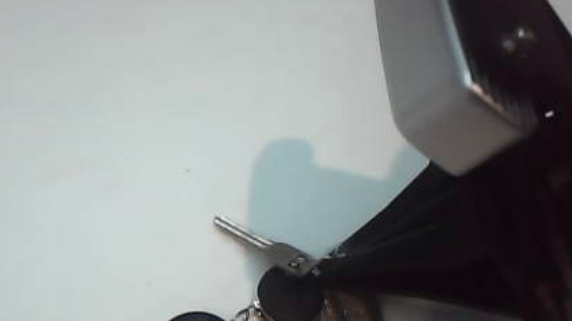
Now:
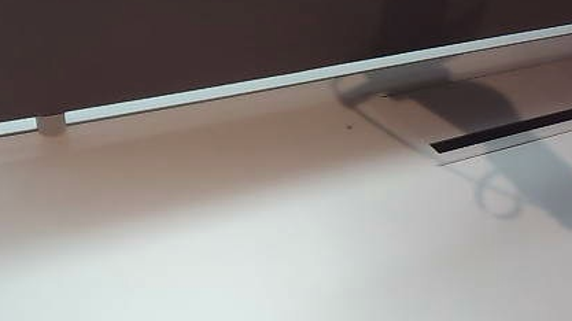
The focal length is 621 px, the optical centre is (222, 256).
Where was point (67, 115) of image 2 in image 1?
out of view
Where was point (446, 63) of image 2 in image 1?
out of view
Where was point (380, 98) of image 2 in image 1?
out of view
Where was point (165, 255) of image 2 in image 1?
out of view
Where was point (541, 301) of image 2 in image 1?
out of view
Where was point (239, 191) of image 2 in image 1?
out of view
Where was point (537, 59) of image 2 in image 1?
out of view
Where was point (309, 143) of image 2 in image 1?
out of view
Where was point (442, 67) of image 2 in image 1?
out of view
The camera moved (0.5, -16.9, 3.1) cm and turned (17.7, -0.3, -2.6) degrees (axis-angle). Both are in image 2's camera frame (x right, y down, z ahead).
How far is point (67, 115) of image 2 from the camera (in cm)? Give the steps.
Same point in image 1: out of view, so can't triangulate
Estimated depth ≈ 54.3 cm
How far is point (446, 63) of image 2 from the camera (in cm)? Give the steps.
Same point in image 1: out of view, so can't triangulate
Estimated depth ≈ 68.9 cm
